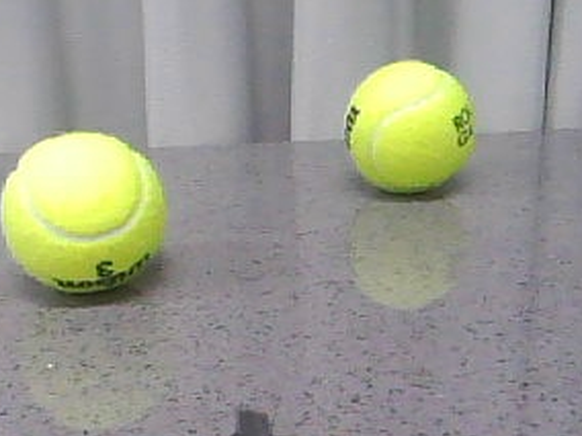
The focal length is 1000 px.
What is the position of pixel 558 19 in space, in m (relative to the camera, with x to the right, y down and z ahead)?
(0.166, -0.123, 0.649)

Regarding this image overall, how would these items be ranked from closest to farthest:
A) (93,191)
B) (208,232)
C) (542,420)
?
1. (542,420)
2. (93,191)
3. (208,232)

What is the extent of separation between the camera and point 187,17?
0.63 meters

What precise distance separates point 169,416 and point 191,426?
0.01 metres

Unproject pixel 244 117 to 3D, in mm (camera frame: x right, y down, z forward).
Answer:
(-30, -65, 654)

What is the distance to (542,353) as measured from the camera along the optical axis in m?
0.35

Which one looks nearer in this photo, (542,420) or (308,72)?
(542,420)

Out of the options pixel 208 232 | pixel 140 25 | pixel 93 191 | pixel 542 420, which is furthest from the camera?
pixel 140 25

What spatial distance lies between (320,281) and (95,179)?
103 millimetres

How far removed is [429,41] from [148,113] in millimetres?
186

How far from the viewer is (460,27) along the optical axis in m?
0.65

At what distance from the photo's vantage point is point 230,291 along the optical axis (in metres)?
0.41

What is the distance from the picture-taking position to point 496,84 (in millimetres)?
651

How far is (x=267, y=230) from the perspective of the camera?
1.586ft

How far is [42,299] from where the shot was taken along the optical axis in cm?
41.0

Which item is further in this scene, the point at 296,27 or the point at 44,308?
the point at 296,27

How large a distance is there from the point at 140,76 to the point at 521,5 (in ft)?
0.79

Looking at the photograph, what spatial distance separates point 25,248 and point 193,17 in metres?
0.28

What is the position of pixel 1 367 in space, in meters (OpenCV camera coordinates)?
(-0.104, 0.054, 0.353)

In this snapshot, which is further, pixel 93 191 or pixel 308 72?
pixel 308 72

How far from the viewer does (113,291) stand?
0.41 m

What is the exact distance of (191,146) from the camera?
0.64m

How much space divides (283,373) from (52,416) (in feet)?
0.26
